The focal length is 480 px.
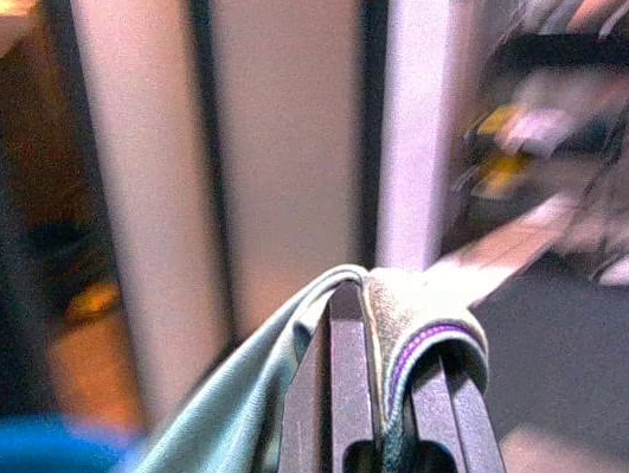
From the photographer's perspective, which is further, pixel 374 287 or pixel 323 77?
pixel 323 77

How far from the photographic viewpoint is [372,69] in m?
0.895

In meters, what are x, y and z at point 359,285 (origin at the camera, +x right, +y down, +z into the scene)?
(0.009, 0.010, 0.100)

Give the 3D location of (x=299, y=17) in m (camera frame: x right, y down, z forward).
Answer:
(-0.027, -0.386, 0.846)

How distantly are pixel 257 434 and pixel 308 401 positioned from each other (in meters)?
0.036

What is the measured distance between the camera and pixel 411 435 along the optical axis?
6.9 cm

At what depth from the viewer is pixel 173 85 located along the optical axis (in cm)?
81.9

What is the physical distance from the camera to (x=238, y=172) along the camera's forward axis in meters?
0.923

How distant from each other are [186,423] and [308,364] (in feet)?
0.157

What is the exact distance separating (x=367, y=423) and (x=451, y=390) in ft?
0.054

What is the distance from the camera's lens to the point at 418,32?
942 millimetres

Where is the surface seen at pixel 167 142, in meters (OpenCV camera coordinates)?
(-0.248, -0.158, 0.818)

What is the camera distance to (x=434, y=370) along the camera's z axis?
0.076 metres

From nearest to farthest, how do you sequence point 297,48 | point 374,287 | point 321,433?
point 321,433 → point 374,287 → point 297,48

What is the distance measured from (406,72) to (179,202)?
505mm

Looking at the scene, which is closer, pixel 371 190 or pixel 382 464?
pixel 382 464

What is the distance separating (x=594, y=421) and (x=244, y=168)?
79.0 centimetres

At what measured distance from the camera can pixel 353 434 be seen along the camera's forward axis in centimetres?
6.5

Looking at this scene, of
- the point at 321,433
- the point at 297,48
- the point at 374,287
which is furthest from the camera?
the point at 297,48

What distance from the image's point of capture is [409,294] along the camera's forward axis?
0.088 m

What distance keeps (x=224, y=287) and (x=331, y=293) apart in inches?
36.54

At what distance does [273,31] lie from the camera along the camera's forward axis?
0.846 m

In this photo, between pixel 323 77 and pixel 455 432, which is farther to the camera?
pixel 323 77
